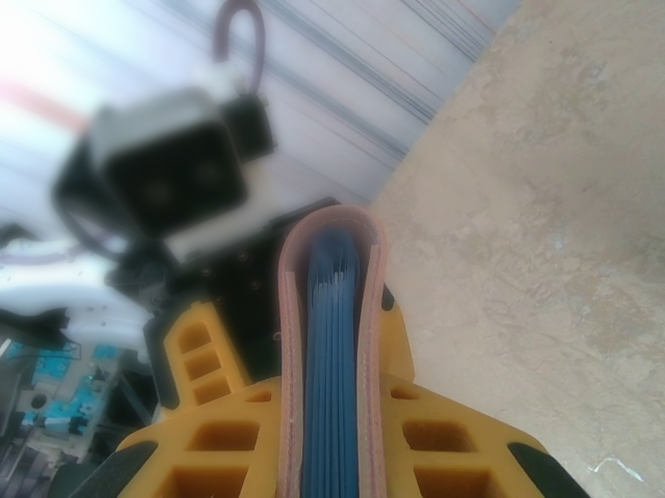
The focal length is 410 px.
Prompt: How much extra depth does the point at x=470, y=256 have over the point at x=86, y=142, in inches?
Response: 9.4

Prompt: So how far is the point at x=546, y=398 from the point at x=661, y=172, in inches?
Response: 7.3

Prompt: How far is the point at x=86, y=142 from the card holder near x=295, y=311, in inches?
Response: 6.5

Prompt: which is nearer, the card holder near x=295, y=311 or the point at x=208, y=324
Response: card holder near x=295, y=311

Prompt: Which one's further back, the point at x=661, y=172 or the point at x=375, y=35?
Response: point at x=375, y=35

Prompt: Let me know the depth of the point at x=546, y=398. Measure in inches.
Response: 11.8

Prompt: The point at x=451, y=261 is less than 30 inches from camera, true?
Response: yes

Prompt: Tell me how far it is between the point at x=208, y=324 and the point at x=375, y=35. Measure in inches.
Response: 23.1

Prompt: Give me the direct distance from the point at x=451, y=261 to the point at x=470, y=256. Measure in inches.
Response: 1.1

